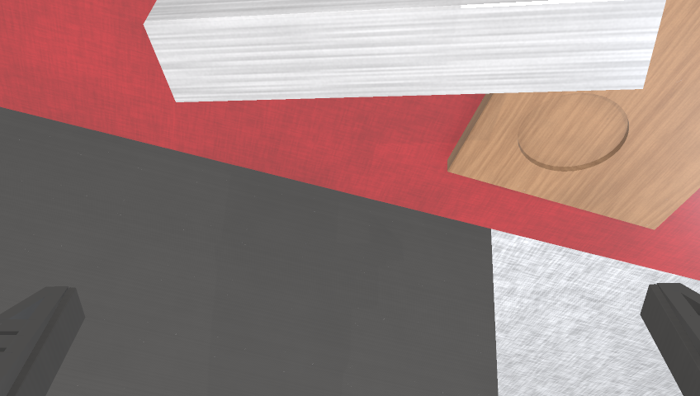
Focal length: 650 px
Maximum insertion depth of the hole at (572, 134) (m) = 0.003 m
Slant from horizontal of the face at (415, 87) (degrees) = 0 degrees
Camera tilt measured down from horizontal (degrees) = 41 degrees
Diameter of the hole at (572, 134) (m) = 0.049 m
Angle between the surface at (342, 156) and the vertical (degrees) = 90 degrees
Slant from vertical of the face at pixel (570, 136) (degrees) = 90 degrees
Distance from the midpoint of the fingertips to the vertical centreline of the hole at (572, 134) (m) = 0.146 m
